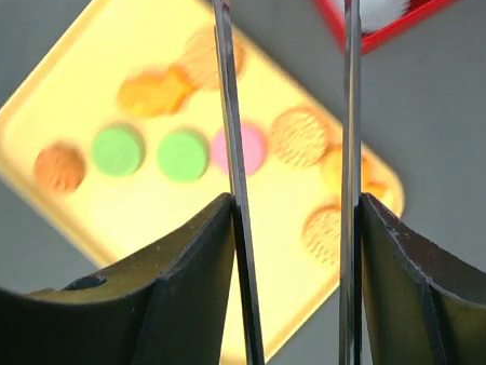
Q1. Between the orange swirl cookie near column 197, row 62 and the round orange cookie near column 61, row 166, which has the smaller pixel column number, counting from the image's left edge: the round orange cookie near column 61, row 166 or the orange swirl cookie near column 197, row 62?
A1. the round orange cookie

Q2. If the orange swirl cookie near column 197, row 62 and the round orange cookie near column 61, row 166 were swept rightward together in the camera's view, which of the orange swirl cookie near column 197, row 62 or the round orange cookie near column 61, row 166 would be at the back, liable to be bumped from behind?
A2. the round orange cookie

